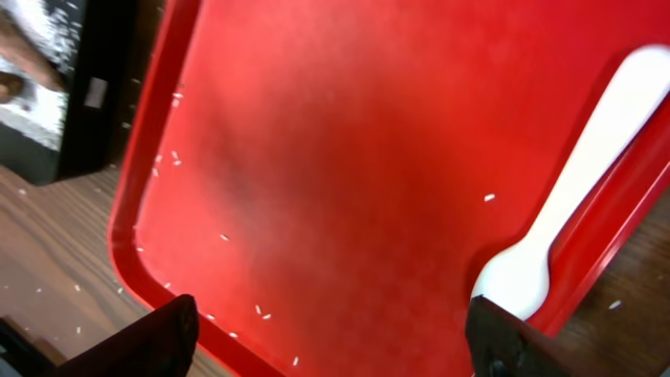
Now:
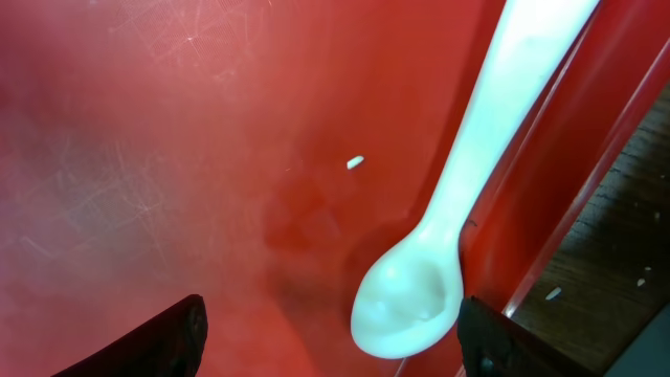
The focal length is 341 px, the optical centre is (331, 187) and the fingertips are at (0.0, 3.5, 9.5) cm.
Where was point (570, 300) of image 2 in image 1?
[627, 312]
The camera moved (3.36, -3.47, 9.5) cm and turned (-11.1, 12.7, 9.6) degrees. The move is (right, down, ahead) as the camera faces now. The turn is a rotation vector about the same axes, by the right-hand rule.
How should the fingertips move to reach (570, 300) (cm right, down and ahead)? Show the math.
In image 1: (627, 312)
Lens distortion: small
With the camera's turn undone = (627, 312) rotated by (11.1, -12.7, -9.6) degrees = (516, 193)
Disparity in y = 193 - 300 = -107 px
Pixels from centre = 193 - 187 = 6 px
Depth = (focal length * move down - pixels from centre * move ahead) / disparity = (341 * (-3.47) - 6 * 9.5) / (-107) = (-1183.27 - 57) / (-107) = -1240.27 / (-107) = 11.6 cm
Right of the camera = (x - centre x) * depth / focal length = (570 - 331) * 11.6 / 341 = 8.1 cm
Down from the camera = (y - centre y) * depth / focal length = (300 - 187) * 11.6 / 341 = 3.8 cm
From the fingertips = (right, down, depth) - fingertips = (8.1, 3.8, 11.6) - (0.0, 3.5, 9.5) = (8.1, 0.3, 2.1) cm
Between the fingers? no
